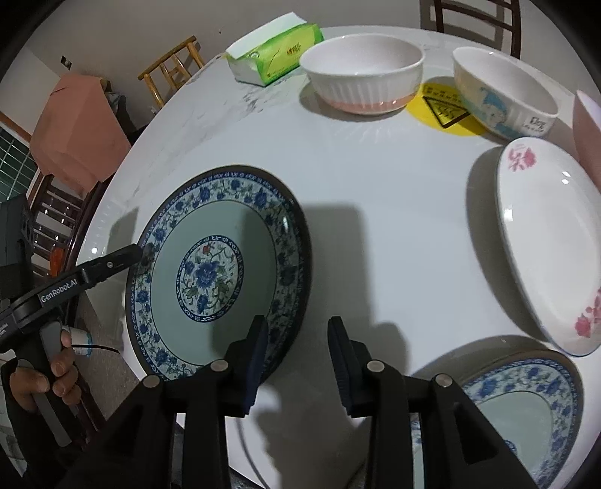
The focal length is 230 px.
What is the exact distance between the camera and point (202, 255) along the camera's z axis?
0.606 feet

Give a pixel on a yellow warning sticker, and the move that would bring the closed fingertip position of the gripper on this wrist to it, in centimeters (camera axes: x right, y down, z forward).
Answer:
(443, 109), offset (14.5, -18.6, 2.8)

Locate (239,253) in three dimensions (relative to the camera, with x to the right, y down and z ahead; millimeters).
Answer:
(-43, -6, 172)

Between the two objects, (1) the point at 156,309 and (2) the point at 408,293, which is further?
(1) the point at 156,309

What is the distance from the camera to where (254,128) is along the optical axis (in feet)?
0.752

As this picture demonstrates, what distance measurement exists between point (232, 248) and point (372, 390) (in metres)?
0.143

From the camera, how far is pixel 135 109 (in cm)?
144.7

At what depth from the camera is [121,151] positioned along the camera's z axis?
55.80 inches

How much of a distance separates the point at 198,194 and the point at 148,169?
0.204 m

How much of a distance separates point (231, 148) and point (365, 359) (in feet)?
0.795

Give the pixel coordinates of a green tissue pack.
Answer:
(278, 49)

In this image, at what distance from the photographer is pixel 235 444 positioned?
130 millimetres

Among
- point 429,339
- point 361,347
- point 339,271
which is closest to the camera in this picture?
point 361,347

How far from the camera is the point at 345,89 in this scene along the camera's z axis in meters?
0.140

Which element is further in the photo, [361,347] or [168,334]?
[168,334]

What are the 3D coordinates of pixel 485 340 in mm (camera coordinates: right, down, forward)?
(116, 49, 101)

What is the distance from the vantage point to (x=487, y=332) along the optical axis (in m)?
0.101

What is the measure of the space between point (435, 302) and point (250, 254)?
131 mm

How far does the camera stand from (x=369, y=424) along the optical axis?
10.9 centimetres
